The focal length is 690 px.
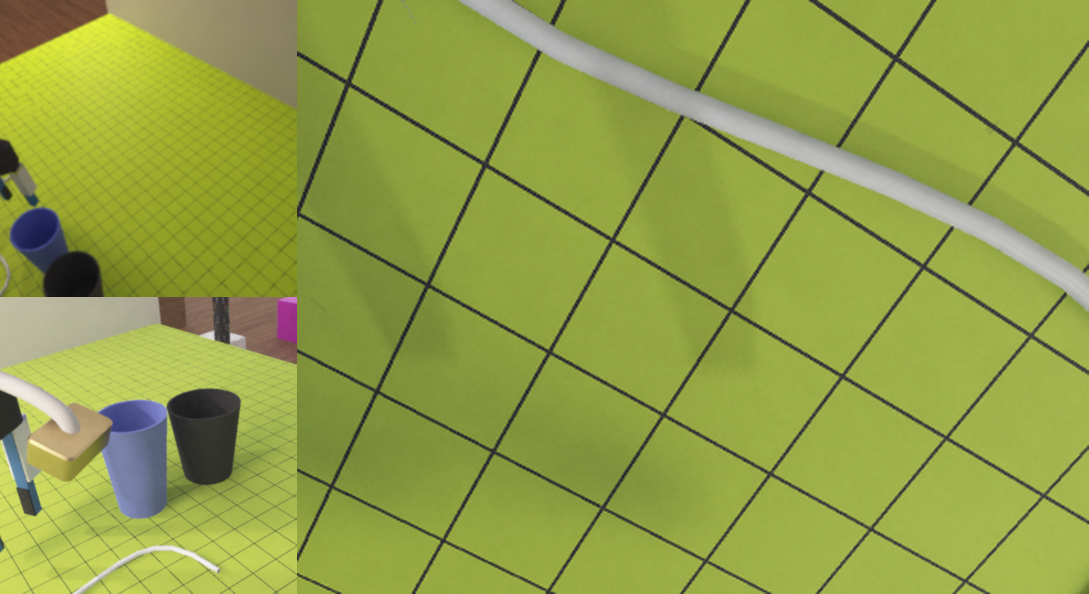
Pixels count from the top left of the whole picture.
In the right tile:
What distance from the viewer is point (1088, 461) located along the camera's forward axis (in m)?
0.149

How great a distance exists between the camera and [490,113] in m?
0.133

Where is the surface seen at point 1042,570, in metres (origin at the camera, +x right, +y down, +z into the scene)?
(0.083, 0.065, 0.157)

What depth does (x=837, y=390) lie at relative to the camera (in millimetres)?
146

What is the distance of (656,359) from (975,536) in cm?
8.5

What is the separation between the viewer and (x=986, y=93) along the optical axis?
12.9cm

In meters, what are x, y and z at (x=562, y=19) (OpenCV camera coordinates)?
(-0.023, -0.049, 0.128)

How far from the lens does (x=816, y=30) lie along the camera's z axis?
12.7 cm

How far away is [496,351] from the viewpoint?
5.74 inches

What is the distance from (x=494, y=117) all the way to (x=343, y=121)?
29mm

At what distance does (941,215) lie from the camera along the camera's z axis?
0.131m

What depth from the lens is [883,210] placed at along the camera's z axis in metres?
0.136

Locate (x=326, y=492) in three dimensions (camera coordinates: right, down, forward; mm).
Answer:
(-84, 45, 156)

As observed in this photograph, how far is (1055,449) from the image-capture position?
14.8 cm
